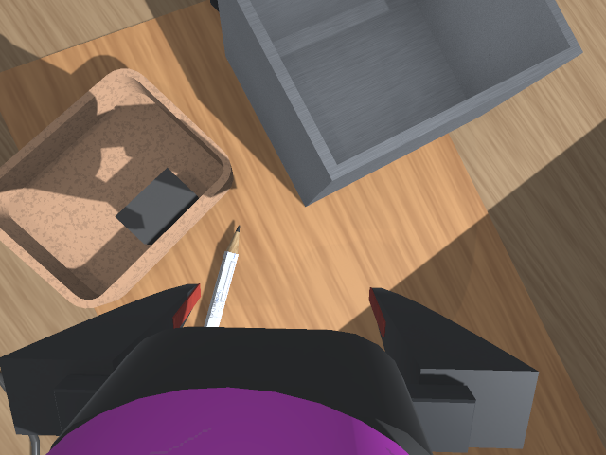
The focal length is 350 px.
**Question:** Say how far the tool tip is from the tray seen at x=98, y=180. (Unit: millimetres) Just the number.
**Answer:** 144

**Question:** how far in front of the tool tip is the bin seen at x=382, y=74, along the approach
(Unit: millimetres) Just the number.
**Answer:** 123

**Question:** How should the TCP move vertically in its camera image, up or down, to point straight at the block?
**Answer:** up

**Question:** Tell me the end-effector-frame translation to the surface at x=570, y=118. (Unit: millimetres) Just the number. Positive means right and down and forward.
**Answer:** (+214, -82, +143)

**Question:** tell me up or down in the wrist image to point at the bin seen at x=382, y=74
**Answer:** up

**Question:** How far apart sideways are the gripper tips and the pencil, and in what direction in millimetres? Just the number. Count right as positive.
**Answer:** -42

